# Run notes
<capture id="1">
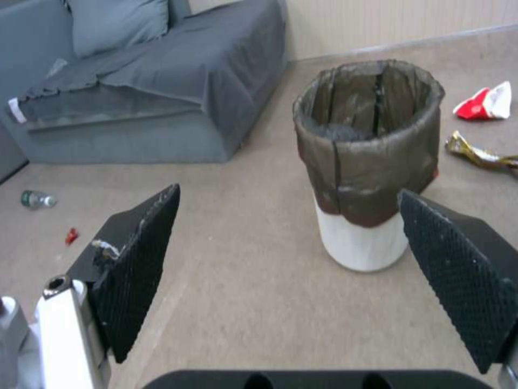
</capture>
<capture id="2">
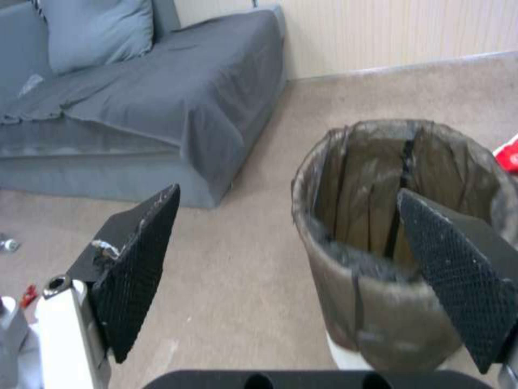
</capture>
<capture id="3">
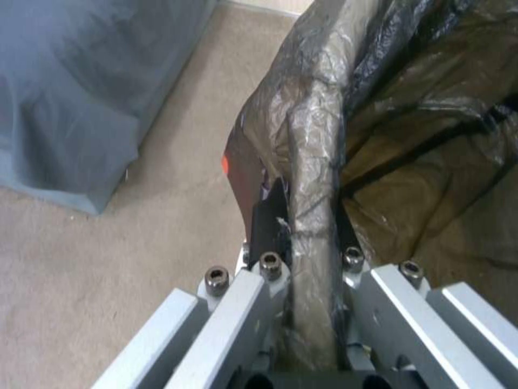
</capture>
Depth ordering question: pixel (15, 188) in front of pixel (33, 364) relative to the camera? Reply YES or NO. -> NO.
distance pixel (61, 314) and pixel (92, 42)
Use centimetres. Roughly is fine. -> About 38 centimetres.
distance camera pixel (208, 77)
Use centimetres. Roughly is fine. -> About 82 centimetres.
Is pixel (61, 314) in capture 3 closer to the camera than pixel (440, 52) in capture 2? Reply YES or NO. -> YES.
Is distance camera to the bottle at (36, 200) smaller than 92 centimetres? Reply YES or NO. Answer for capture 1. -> NO.
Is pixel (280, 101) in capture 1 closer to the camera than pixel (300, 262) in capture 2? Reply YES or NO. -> NO.
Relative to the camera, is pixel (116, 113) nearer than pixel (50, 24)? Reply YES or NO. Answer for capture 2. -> YES.
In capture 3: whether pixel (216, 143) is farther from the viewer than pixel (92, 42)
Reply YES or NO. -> YES.
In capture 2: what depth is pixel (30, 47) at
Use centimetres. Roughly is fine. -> About 137 centimetres.
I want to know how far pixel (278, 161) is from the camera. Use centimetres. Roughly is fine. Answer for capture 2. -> About 94 centimetres.
